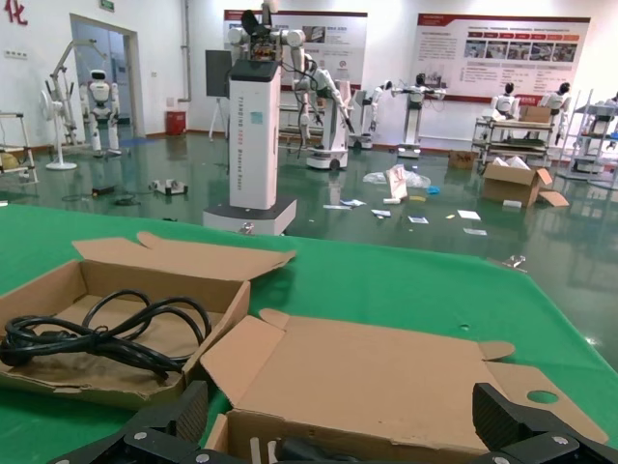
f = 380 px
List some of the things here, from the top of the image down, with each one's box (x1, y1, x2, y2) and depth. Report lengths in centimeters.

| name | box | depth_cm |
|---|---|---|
| white humanoid robot | [203, 0, 305, 235] | 262.9 |
| red and white poster | [223, 10, 368, 88] | 619.7 |
| red and white poster | [412, 14, 590, 102] | 594.3 |
| white humanoid robot | [295, 54, 353, 170] | 541.1 |
| white humanoid robot | [80, 70, 122, 155] | 523.2 |
| white humanoid robot | [393, 73, 446, 159] | 603.6 |
| white humanoid robot | [351, 80, 394, 150] | 644.4 |
| white robot pedestal | [306, 81, 351, 170] | 541.1 |
| white humanoid robot | [482, 82, 520, 139] | 538.4 |
| white humanoid robot | [538, 82, 572, 145] | 518.5 |
| white pedestal fan | [40, 91, 77, 170] | 501.4 |
| open brown cardboard box | [519, 105, 551, 123] | 530.0 |
| red box | [165, 111, 186, 135] | 684.0 |
| open brown cardboard box | [483, 163, 569, 207] | 448.1 |
| clear plastic bag | [363, 171, 431, 188] | 487.9 |
| open brown cardboard box | [0, 233, 295, 409] | 50.7 |
| coiled black cable | [0, 289, 211, 379] | 36.9 |
| open brown cardboard box | [201, 309, 607, 464] | 33.9 |

